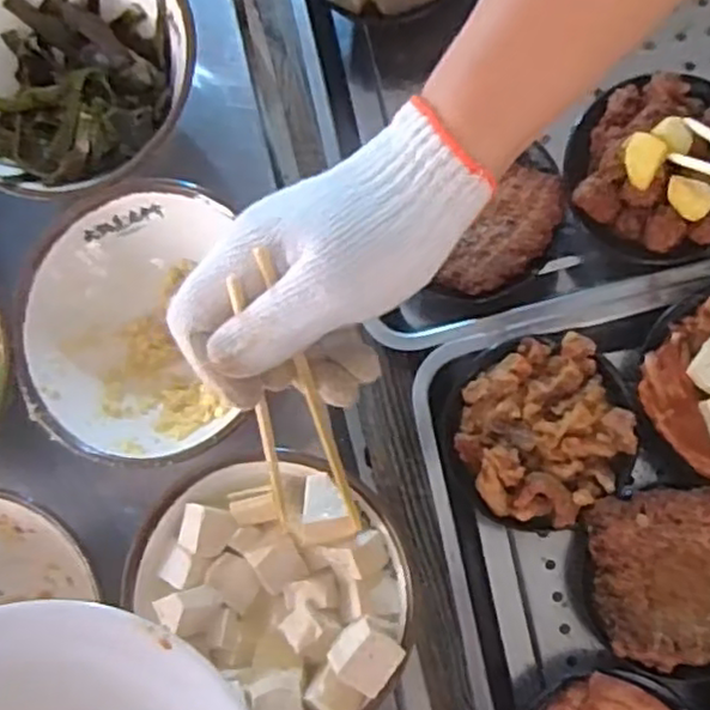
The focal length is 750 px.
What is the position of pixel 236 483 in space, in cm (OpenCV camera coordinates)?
(-7.5, 8.5, 48.5)

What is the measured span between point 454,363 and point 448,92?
260 mm

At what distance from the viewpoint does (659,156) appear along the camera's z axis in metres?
0.504

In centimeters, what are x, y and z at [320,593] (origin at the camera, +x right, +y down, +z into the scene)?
(-2.1, 14.9, 44.9)

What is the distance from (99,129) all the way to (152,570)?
295mm

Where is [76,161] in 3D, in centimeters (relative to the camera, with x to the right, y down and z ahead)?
(-18.5, -12.3, 55.4)

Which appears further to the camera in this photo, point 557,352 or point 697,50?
point 697,50

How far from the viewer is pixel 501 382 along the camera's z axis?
1.710 ft

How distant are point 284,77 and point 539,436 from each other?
0.376 meters

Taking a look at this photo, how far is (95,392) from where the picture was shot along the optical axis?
1.789ft

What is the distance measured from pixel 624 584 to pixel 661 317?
17.9 cm

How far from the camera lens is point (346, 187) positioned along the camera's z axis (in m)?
0.312

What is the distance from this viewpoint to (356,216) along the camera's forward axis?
30.5cm

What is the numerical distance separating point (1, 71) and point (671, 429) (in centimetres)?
52.8

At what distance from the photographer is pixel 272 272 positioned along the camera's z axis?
311 millimetres

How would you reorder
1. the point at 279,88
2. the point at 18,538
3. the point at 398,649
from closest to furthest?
the point at 398,649 < the point at 18,538 < the point at 279,88

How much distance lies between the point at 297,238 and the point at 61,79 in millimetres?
353

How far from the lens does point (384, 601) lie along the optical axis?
0.438 m

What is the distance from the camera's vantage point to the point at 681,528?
18.40 inches

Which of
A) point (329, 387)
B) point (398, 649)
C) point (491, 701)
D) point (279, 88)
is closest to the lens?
point (329, 387)

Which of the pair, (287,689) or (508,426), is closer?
(287,689)

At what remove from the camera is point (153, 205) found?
536mm

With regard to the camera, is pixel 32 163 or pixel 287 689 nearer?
pixel 287 689
